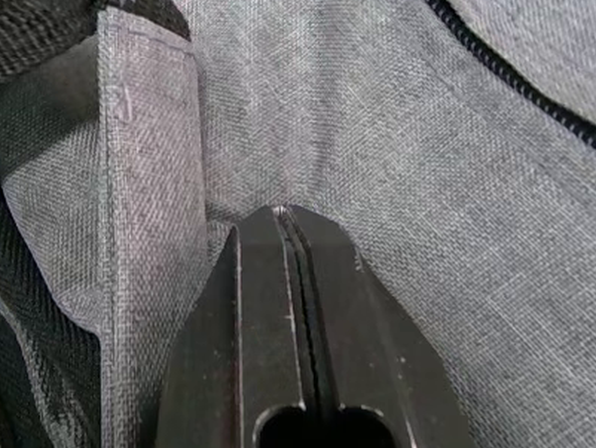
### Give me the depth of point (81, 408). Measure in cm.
9.0

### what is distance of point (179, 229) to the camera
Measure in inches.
3.4

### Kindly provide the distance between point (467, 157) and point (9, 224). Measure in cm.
8.2

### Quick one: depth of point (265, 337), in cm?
6.5

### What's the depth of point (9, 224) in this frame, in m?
0.104

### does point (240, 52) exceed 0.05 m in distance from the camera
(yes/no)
yes

